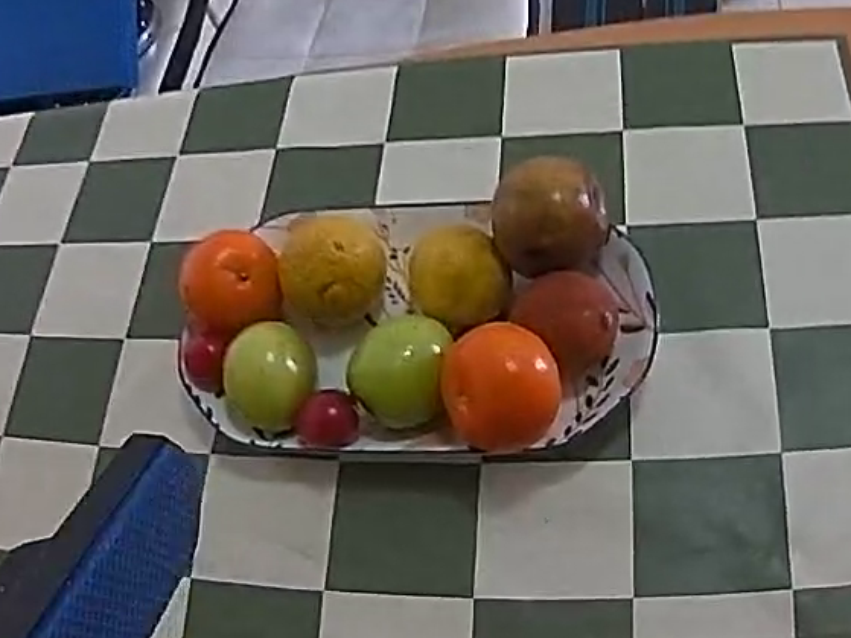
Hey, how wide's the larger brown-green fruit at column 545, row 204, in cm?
6.2 cm.
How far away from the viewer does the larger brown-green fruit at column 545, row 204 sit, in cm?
49.4 cm.
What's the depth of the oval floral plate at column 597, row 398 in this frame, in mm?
487 mm.
